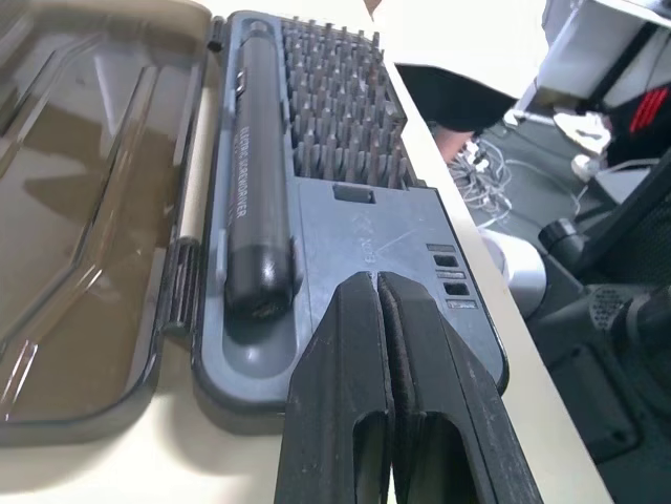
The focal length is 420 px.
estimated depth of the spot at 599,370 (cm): 23.0
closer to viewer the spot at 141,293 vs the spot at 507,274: spot at 141,293
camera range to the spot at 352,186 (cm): 14.8
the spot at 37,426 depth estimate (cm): 8.8
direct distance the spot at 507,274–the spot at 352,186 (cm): 21.2
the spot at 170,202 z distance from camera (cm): 14.1
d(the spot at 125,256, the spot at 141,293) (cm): 1.4
